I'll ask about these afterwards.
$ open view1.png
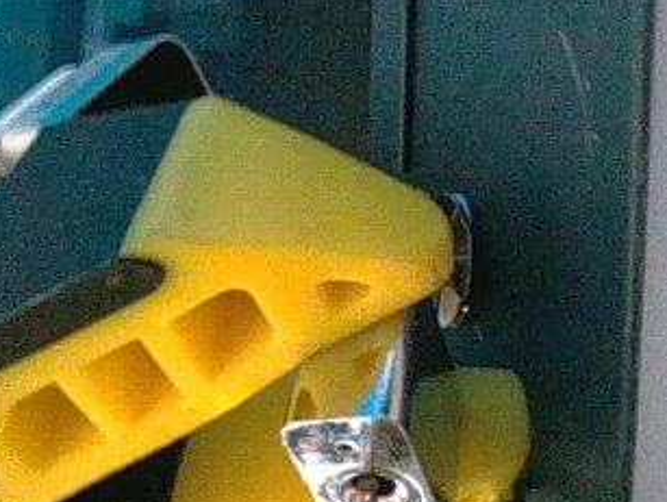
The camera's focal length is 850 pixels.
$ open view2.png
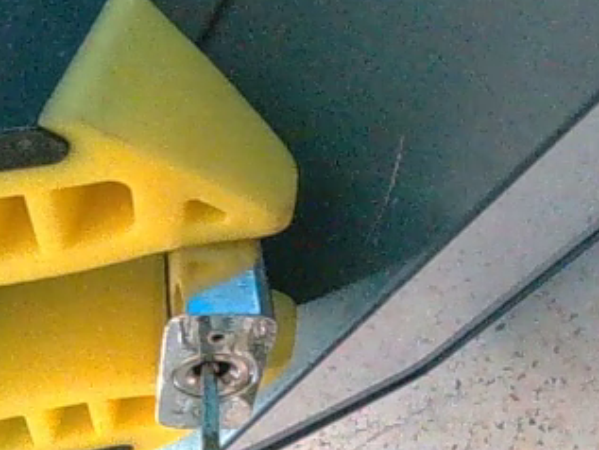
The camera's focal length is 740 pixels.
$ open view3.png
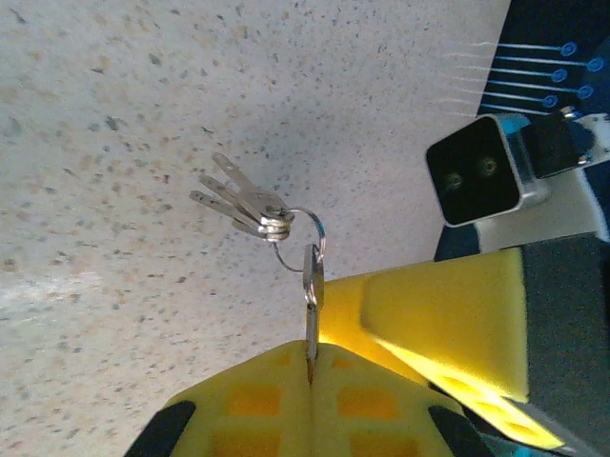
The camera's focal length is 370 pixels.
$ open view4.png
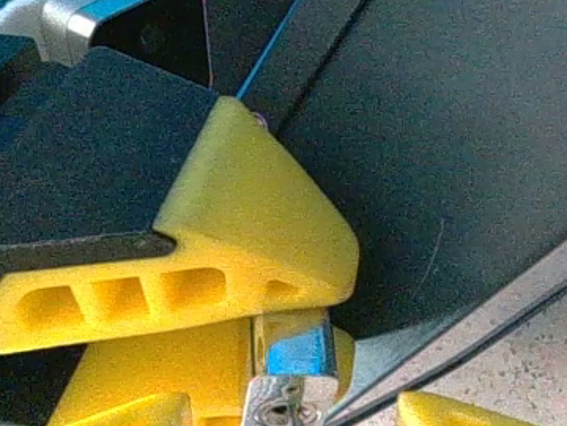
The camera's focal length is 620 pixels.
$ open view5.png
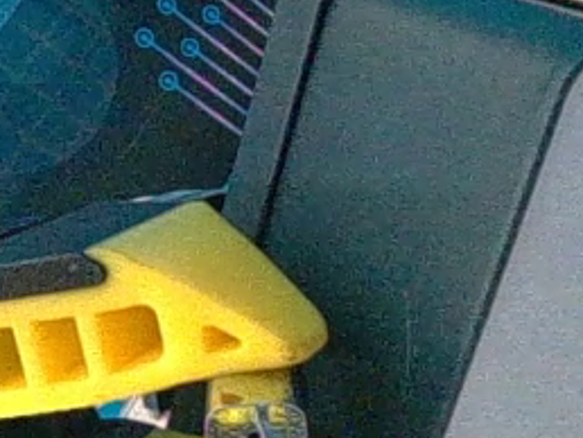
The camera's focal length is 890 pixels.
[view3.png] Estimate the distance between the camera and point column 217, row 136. The camera depth at point column 217, row 136 is 6 in.
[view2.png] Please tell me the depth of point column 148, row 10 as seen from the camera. Relative to the camera, point column 148, row 10 sits at a depth of 4 in.
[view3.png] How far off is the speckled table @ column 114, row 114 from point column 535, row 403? distance from point column 535, row 403 to the speckled table @ column 114, row 114 is roughly 5 in
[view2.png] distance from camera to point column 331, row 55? Point column 331, row 55 lies at roughly 5 in from the camera.
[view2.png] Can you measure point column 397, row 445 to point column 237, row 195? Between point column 397, row 445 and point column 237, row 195, the distance is 9 in.
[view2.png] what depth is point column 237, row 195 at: The range from the camera to point column 237, row 195 is 4 in.
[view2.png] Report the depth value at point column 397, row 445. Point column 397, row 445 lies at roughly 12 in from the camera.
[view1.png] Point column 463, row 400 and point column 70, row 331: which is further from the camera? For point column 463, row 400 versus point column 70, row 331, the deeper object is point column 463, row 400.
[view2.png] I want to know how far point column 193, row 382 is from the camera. The distance from the camera to point column 193, row 382 is 4 in.
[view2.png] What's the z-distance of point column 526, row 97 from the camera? Measured from the camera, point column 526, row 97 is 4 in away.
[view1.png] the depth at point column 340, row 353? Point column 340, row 353 has a depth from the camera of 4 in.
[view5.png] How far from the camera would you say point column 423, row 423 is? In camera coordinates, point column 423, row 423 has a depth of 6 in.
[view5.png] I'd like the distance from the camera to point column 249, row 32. Measured from the camera, point column 249, row 32 is 32 in away.
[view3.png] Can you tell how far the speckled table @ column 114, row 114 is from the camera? The depth of the speckled table @ column 114, row 114 is 5 in.
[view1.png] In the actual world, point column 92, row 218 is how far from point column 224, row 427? The 3D distance between point column 92, row 218 and point column 224, row 427 comes to 2 in.
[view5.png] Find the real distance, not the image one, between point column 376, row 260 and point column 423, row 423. In the real scene, point column 376, row 260 and point column 423, row 423 are separated by 1 in, point to point.
